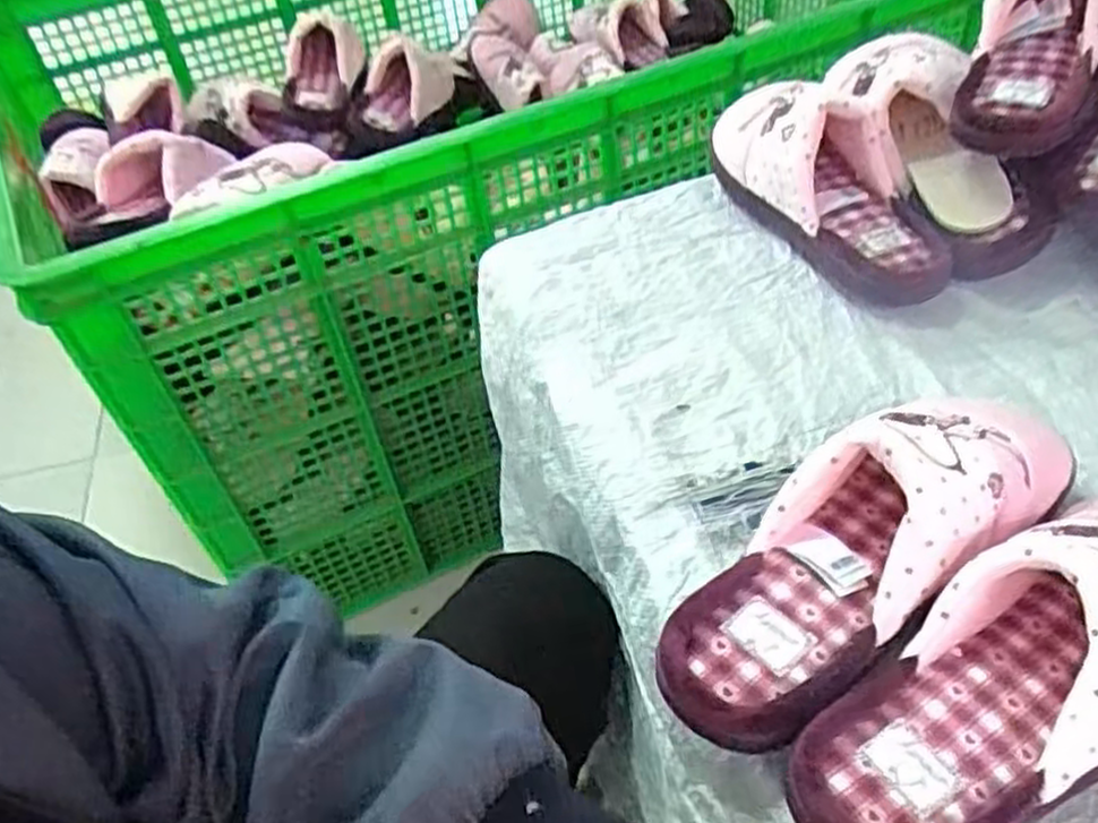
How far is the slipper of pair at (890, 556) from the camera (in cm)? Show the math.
Endpoints: (675, 716), (1021, 411)
Actual size ≈ 21.1 cm
Apparent size = √((1021 − 675)² + (716 − 411)²) = 461 px
Focal length ≈ 890 px
Depth = focal length × actual size / apparent size = 890 × 21.1 / 461 = 40.7 cm
